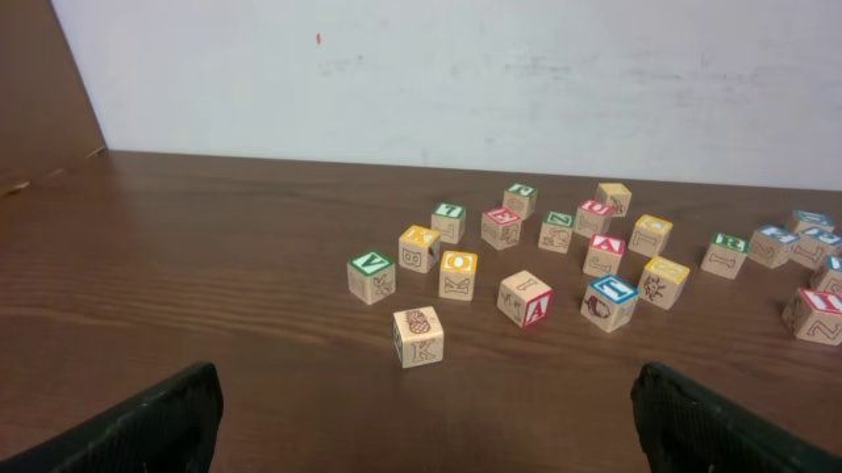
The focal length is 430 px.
Would a coin placed midway between the red-faced cube seen at column 607, row 248 and the yellow-faced cube seen at column 457, row 275 be on the right of the yellow-faced cube seen at column 457, row 275 in the photo? yes
If the camera swivels sideways, in which direction, left or right, is the red-faced cube seen at column 607, row 248 lost before it is ever centred? left
